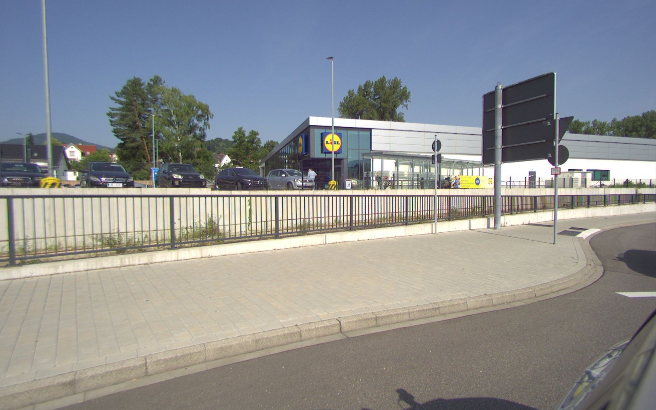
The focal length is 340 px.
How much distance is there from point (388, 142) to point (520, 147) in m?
22.6

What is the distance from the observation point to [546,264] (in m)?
7.09

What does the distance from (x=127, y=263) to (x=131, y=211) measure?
897 centimetres

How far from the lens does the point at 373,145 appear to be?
114ft

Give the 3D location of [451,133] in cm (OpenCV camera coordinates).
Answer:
(1433, -725, 3798)

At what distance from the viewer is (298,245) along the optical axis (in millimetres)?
8604

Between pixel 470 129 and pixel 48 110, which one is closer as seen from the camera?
pixel 48 110

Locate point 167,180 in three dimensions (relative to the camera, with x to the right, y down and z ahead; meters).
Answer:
(-7.79, -0.99, 16.96)

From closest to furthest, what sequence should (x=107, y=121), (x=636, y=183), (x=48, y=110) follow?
(x=48, y=110) → (x=636, y=183) → (x=107, y=121)

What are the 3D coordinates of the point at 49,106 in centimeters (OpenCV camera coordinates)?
(-1039, -346, 1282)

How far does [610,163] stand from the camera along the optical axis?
46001mm

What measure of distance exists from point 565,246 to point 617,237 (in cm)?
487

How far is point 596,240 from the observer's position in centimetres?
1152

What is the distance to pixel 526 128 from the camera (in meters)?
12.8

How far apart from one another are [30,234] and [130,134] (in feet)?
205

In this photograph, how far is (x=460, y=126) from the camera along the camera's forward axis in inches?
1494

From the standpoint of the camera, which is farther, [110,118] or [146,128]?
[146,128]

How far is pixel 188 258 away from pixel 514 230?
11.6 m

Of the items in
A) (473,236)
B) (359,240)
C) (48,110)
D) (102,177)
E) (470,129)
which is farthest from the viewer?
(470,129)

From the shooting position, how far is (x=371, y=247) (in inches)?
338

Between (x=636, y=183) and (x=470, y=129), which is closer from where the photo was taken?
(x=470, y=129)

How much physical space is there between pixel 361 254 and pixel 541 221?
1320 centimetres

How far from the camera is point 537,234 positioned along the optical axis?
11.8 meters
